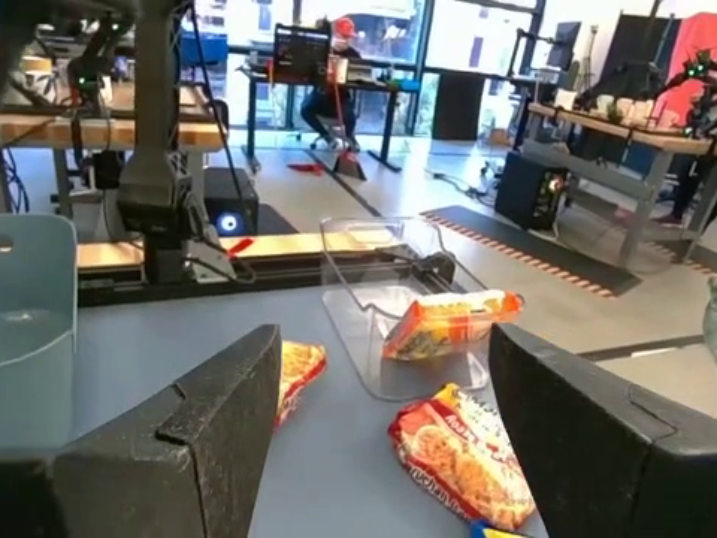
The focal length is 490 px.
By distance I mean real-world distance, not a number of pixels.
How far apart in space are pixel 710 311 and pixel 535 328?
2138 millimetres

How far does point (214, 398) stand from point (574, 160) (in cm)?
384.4

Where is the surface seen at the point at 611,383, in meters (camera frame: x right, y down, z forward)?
(0.039, 0.018, 0.076)

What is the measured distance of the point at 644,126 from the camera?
3125mm

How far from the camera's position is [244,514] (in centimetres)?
8.0

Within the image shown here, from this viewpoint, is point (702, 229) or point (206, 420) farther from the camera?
point (702, 229)

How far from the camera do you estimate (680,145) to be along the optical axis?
291.6cm

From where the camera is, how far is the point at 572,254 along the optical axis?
3266 mm

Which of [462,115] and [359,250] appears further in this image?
[462,115]

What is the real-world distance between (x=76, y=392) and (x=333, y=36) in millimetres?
4333

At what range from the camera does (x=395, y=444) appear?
1.383 feet

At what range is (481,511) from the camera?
361mm

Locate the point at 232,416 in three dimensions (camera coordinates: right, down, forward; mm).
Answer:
(-19, 22, 72)

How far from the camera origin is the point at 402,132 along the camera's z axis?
527.7 cm

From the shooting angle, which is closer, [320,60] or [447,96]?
[320,60]

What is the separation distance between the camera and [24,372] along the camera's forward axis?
0.312m

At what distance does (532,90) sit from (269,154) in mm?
2374

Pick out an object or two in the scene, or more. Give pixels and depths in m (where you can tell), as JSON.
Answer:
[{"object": "orange packet", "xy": [451, 323], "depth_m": 0.459}, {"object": "clear container", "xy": [390, 292]}]
